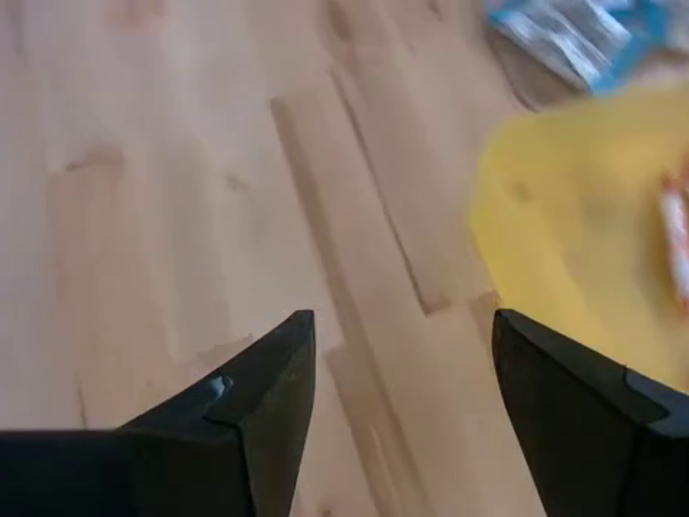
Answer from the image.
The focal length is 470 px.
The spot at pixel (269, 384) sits 2.8 in from the camera.
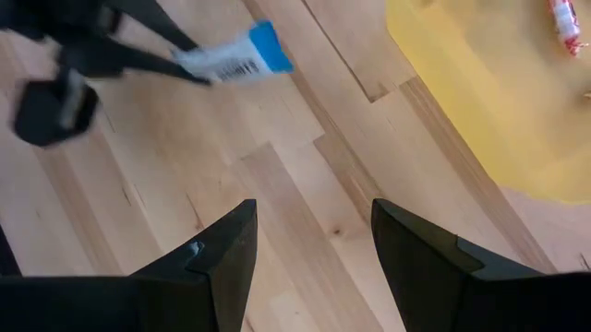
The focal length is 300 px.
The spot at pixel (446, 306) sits 2.6 in from the camera.
